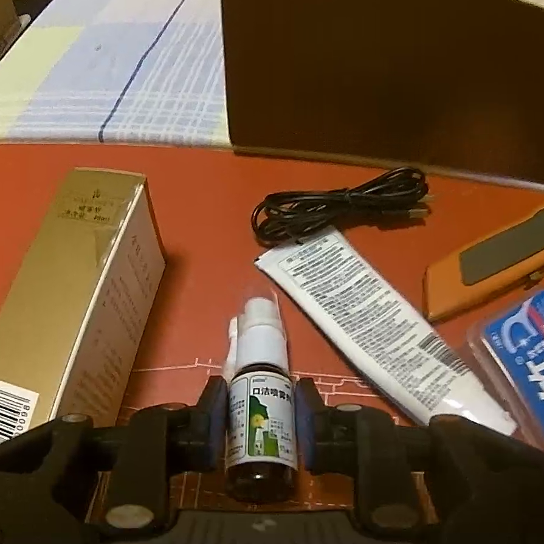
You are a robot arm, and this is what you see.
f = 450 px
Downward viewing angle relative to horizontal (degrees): 61
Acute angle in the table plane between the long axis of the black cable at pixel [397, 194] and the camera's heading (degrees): 73
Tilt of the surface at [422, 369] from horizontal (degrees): 26
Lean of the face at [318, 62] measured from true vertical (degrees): 0
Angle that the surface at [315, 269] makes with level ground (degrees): 8
